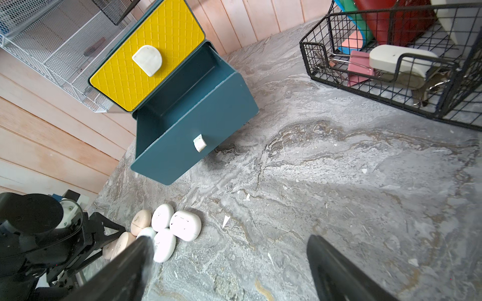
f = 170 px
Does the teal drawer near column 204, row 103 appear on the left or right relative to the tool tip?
Left
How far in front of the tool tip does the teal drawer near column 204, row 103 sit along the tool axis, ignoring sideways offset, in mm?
Approximately 146 mm
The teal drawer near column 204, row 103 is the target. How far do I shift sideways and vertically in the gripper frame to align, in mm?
34 mm left, 41 mm up
